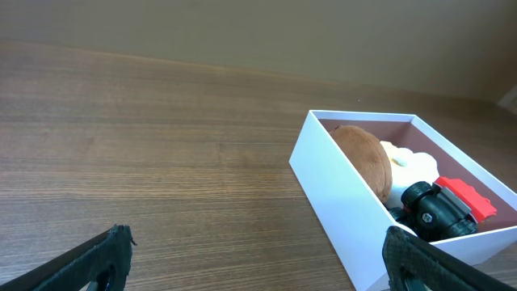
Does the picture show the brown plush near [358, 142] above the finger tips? yes
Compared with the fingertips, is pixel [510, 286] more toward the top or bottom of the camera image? bottom
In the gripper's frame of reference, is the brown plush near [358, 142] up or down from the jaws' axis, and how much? down 5.8 cm
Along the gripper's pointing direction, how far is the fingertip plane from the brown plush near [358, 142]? approx. 20.4 cm
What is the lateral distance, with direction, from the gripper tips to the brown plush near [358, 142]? right 11.5 cm
